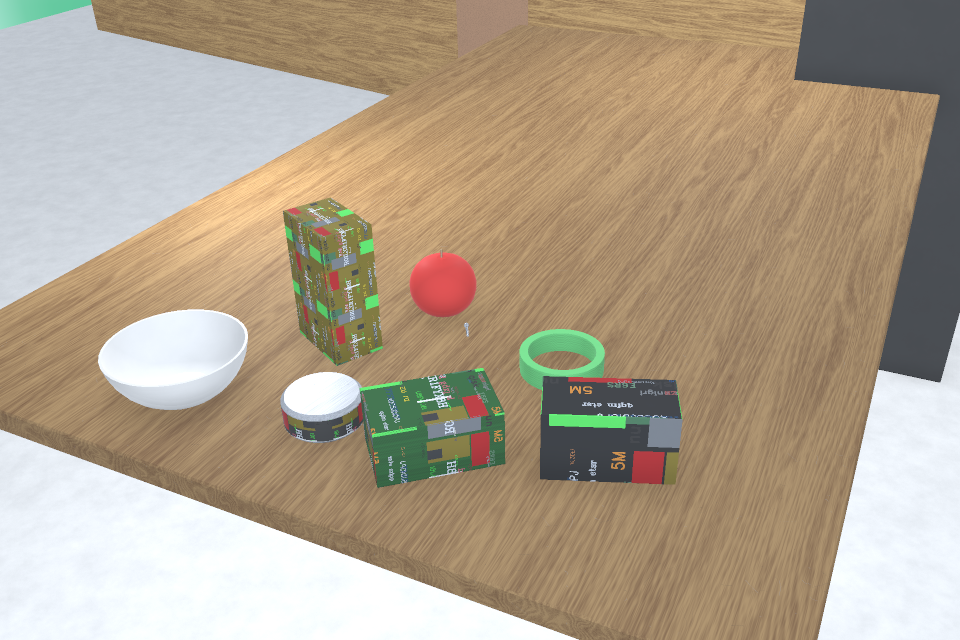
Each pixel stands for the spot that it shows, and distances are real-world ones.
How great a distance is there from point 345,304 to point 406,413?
20.7 cm

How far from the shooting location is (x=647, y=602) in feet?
2.482

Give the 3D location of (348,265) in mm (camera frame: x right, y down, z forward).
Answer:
(-144, -60, 1019)

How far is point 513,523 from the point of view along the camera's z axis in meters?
0.839

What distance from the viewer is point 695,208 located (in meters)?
1.419

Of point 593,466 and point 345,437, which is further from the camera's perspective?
point 345,437

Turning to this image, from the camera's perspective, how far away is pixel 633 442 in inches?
33.72

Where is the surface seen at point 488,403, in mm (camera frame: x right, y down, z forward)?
(8, 80, 889)

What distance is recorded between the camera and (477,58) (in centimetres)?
217.7

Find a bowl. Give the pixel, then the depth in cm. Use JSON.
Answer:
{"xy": [175, 358], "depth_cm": 106.5}

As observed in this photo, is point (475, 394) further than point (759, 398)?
No

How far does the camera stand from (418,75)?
13.065 feet

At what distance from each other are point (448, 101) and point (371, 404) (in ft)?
3.739

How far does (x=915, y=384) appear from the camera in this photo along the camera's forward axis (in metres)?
2.145

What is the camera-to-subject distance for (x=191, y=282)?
1.252 metres

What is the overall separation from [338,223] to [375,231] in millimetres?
360

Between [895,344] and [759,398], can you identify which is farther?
[895,344]

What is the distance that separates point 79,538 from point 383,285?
956mm
